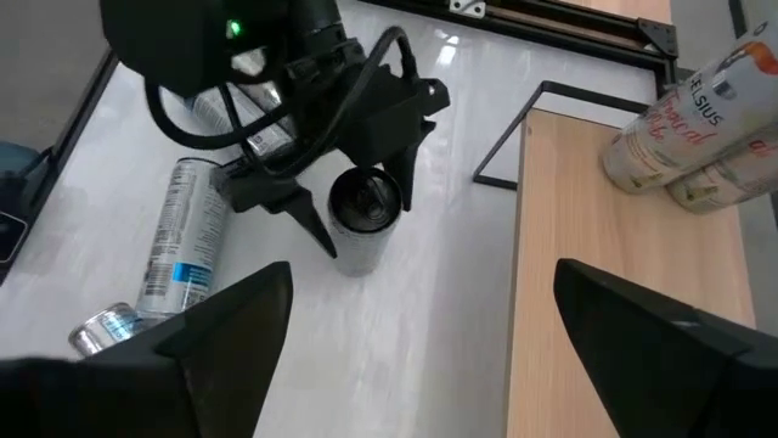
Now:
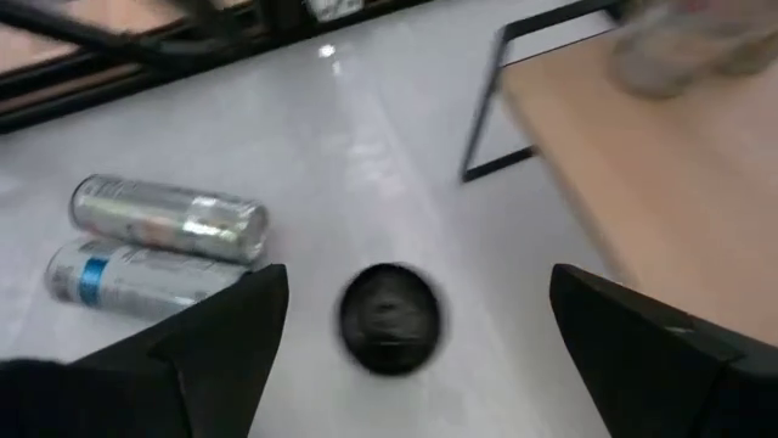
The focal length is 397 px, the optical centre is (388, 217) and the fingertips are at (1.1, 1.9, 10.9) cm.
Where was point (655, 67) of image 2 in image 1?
[622, 162]
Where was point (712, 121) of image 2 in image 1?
[644, 229]
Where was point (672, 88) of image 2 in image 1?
[628, 184]
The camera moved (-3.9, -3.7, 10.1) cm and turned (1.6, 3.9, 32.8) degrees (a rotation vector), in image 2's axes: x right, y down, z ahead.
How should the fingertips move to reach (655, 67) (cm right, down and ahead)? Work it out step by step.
Same point in image 1: (622, 162)
Lens distortion: small
Corrected for the turn = (622, 162) rotated by (-1.6, -3.9, -32.8) degrees = (526, 68)
Shift in x = 526 - 655 = -129 px
Pixels from centre = 526 - 388 = 138 px
Depth = (focal length * move right - pixels from centre * move ahead) / shift = (397 * (-3.9) - 138 * 10.1) / (-129) = (-1548.3 - 1393.8) / (-129) = -2942.1 / (-129) = 22.8 cm
Right of the camera: about 15.6 cm
Down from the camera: about -8.7 cm
From the fingertips = (right, down, depth) - fingertips = (15.6, -8.7, 22.8) - (1.1, 1.9, 10.9) = (14.5, -10.6, 11.9) cm
Between the fingers? no
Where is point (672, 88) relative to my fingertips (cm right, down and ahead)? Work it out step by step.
Same point in image 1: (628, 184)
Lens distortion: small
Corrected for the turn = (628, 184) rotated by (-1.6, -3.9, -32.8) degrees = (542, 83)
Shift in x = 542 - 672 = -130 px
Pixels from centre = 542 - 388 = 154 px
Depth = (focal length * move right - pixels from centre * move ahead) / shift = (397 * (-3.9) - 154 * 10.1) / (-130) = (-1548.3 - 1555.4) / (-130) = -3103.7 / (-130) = 23.9 cm
Right of the camera: about 17.4 cm
Down from the camera: about -7.9 cm
From the fingertips = (right, down, depth) - fingertips = (17.4, -7.9, 23.9) - (1.1, 1.9, 10.9) = (16.3, -9.8, 13.0) cm
Between the fingers? no
